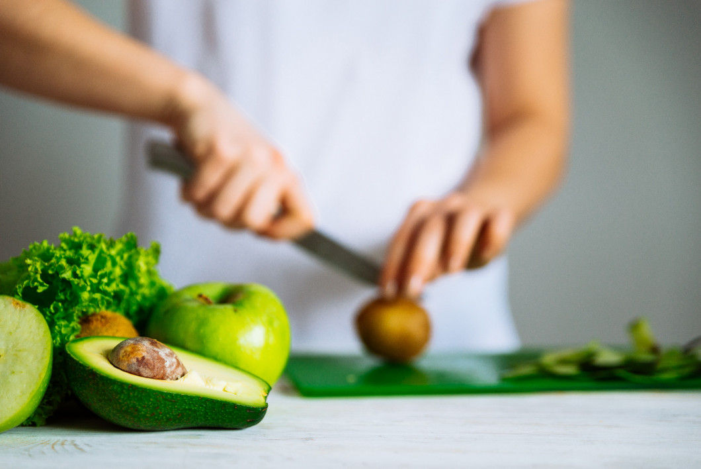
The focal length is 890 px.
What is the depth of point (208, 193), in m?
0.696
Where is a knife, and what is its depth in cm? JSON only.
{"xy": [306, 242], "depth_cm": 73.0}
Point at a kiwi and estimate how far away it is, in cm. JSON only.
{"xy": [394, 328], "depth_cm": 66.7}
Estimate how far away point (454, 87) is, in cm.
93.1
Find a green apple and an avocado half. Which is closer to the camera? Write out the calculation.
Green apple: at (226, 326), depth ≈ 48.3 cm
Avocado half: at (163, 393), depth ≈ 42.4 cm
Comparison: 42.4 < 48.3
Closer: avocado half
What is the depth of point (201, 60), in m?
0.881
